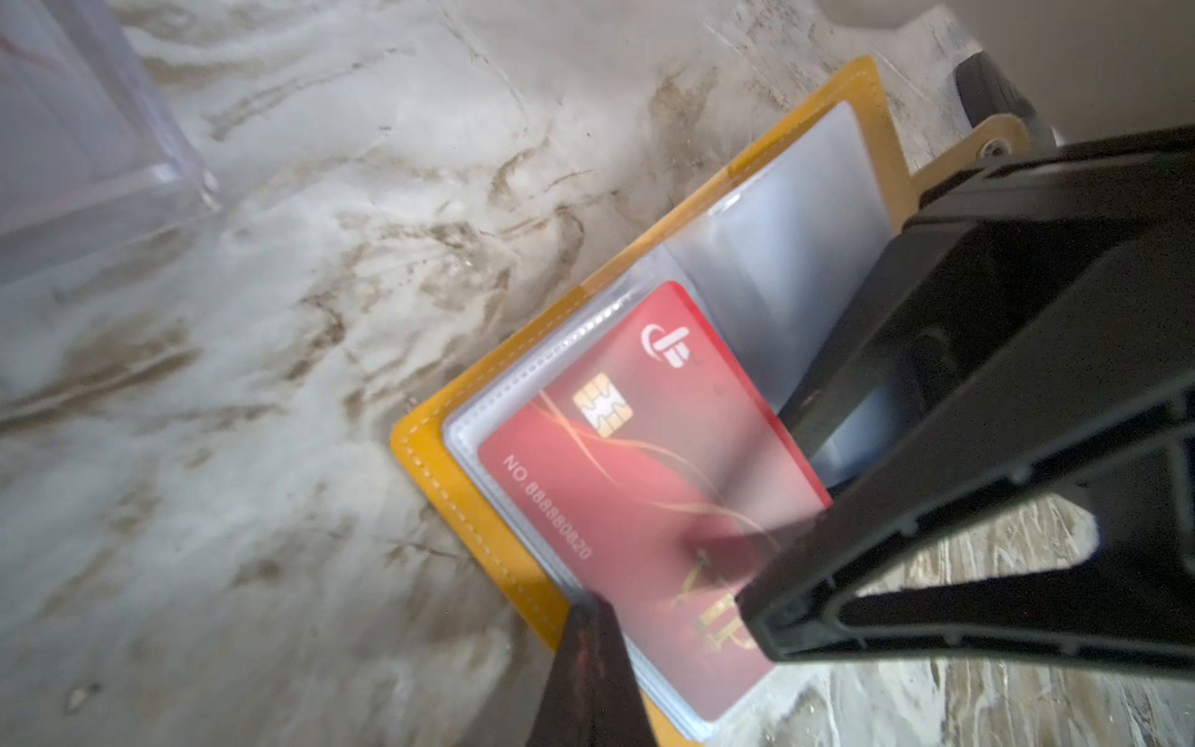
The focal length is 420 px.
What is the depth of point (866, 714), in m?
0.134
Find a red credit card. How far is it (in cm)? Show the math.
Location: (649, 462)
Edges: (589, 589), (780, 423)
Size in the image = sqrt((780 - 589)**2 + (589 - 423)**2) = 253 px
Real size ~ 5.2 cm
Distance = focal length * real size / size in the image = 420 * 5.2 / 253 = 8.6 cm
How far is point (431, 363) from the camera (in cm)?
10.1
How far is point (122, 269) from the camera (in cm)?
8.0
